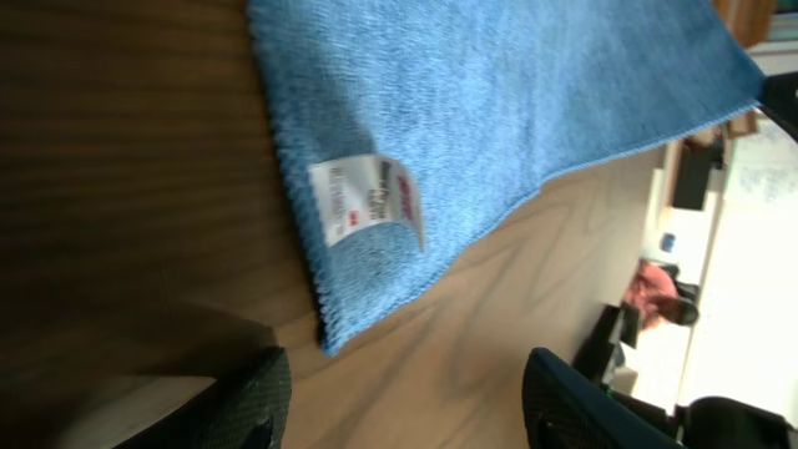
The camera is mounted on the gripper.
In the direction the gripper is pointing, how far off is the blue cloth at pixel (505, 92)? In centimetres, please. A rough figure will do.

Around 11 cm

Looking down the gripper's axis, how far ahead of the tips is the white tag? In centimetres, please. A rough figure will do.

Around 3 cm

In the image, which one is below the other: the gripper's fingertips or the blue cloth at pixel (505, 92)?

The gripper's fingertips

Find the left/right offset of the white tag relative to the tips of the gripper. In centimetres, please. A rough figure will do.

1 cm to the left

